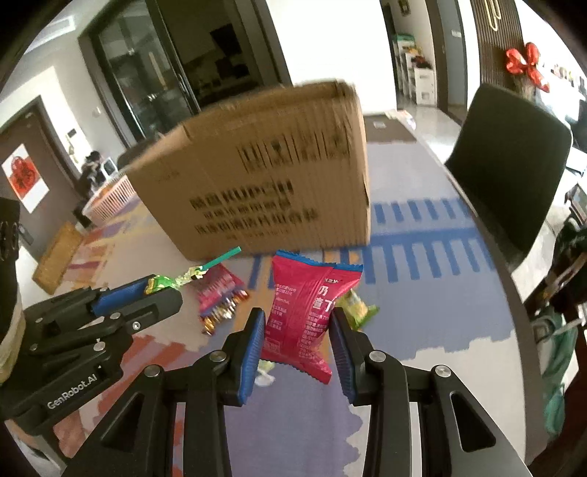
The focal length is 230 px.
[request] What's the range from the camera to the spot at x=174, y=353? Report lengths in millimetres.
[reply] 204mm.
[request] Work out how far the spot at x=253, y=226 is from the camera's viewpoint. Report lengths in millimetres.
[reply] 218mm.
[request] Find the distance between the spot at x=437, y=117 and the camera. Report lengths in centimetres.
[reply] 209.8cm.
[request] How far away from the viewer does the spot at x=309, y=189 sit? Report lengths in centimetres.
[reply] 17.9cm.
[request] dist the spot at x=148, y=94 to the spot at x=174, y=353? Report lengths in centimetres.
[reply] 197.1cm.
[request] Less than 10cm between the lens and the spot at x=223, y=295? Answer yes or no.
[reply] No.
